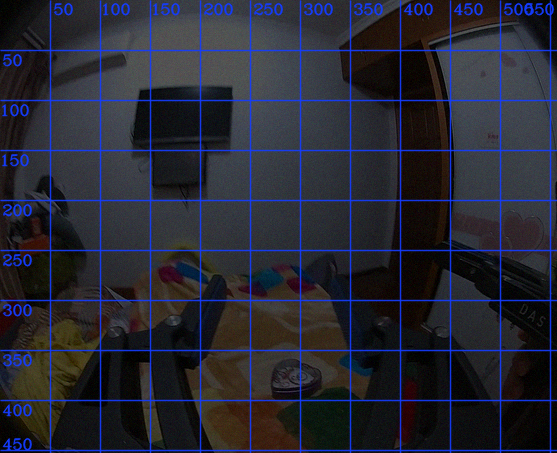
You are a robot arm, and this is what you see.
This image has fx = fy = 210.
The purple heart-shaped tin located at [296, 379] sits 34 cm from the camera.
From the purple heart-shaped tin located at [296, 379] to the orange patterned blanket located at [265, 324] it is 20 cm.
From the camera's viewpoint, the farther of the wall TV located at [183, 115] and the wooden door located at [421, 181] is the wooden door.
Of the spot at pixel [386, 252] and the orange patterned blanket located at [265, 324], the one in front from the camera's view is the orange patterned blanket located at [265, 324].
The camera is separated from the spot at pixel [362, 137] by 186 cm.
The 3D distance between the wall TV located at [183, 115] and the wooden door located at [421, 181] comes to 211 cm.
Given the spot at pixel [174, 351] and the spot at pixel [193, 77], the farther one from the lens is the spot at pixel [193, 77].
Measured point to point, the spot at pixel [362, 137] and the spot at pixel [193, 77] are 161 cm apart.
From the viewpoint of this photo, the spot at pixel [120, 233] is 129 cm away.
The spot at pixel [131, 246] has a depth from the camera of 134 cm.
